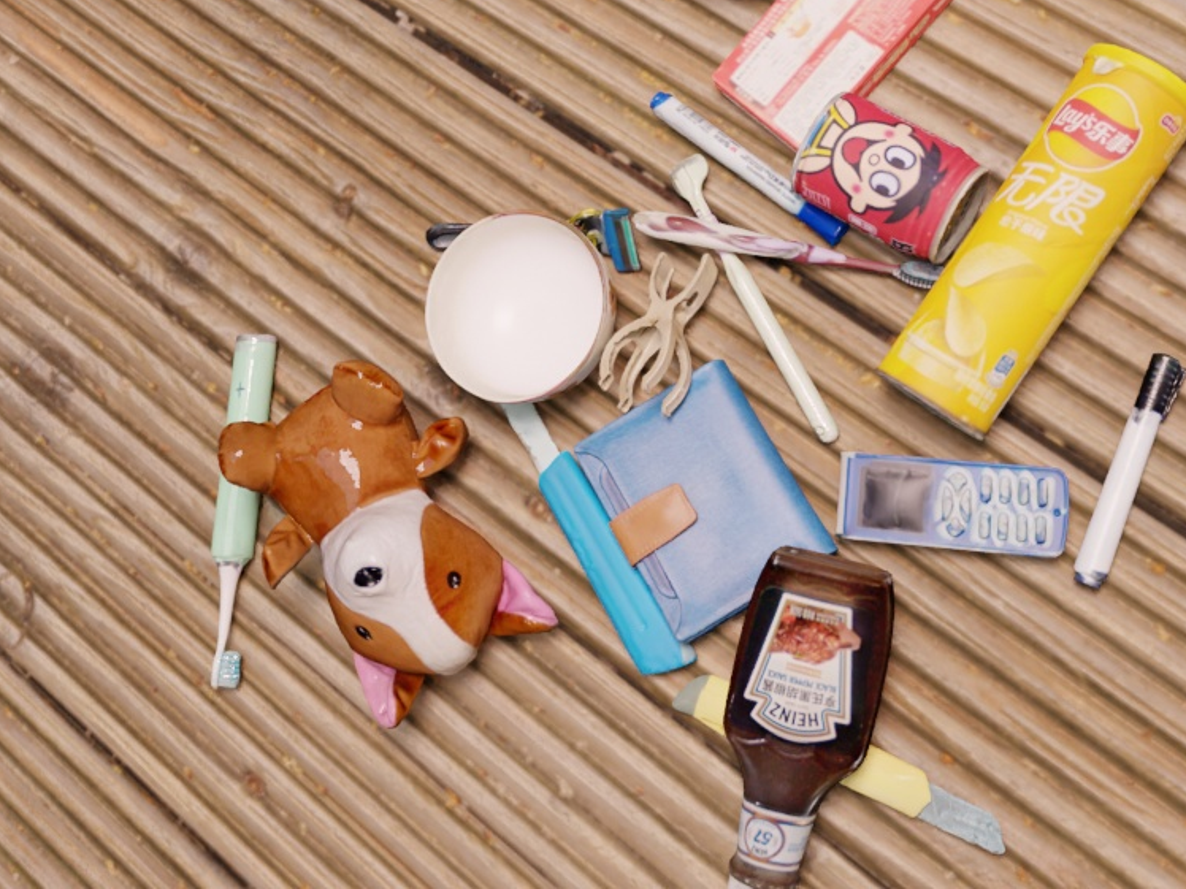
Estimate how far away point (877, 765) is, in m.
0.78
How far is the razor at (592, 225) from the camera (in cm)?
89.6
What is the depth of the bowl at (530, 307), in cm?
86.3
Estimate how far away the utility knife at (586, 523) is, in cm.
85.5
